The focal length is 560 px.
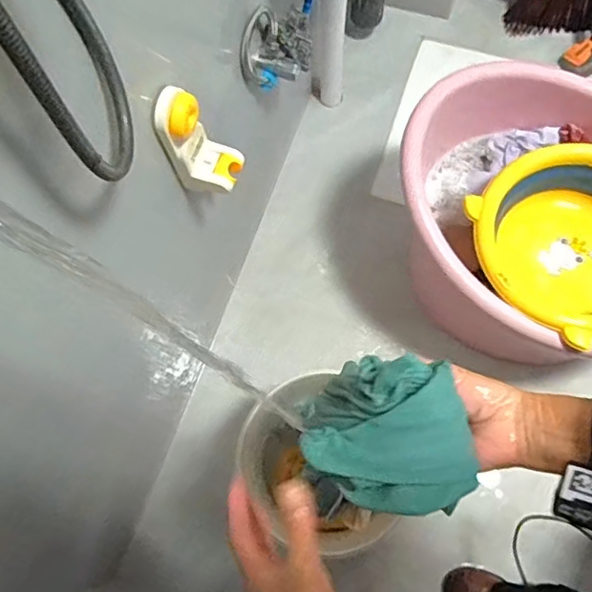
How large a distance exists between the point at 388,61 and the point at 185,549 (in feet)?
3.625

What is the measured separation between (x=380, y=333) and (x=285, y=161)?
424mm

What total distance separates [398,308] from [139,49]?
857 millimetres

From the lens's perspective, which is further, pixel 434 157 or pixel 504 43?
pixel 504 43

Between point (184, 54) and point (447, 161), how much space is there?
0.731 metres

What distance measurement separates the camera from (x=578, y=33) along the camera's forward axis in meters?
1.265

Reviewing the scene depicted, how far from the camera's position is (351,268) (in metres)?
1.163

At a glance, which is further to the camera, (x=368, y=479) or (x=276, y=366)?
(x=276, y=366)

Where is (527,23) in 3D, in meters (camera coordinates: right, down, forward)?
(0.526, -0.619, 1.274)

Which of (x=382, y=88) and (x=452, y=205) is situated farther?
(x=382, y=88)

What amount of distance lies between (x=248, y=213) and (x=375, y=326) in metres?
0.348

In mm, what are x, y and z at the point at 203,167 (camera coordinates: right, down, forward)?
(-118, -165, 721)

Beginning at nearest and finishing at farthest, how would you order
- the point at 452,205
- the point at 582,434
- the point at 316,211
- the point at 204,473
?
the point at 582,434, the point at 452,205, the point at 204,473, the point at 316,211

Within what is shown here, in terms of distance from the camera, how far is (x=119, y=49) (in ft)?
4.308

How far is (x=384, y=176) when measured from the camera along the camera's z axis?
123.4cm

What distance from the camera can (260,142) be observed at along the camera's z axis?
1.202 m

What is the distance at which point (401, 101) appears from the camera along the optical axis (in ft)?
4.155

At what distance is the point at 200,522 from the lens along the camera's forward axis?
3.429ft

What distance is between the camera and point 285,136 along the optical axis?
122.0cm

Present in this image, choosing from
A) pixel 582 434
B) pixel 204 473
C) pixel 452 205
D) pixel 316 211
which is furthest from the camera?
pixel 316 211

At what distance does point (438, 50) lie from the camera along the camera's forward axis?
1279mm

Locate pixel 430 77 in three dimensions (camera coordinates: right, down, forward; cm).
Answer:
(30.3, -49.3, 126.8)

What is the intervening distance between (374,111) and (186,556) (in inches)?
39.01
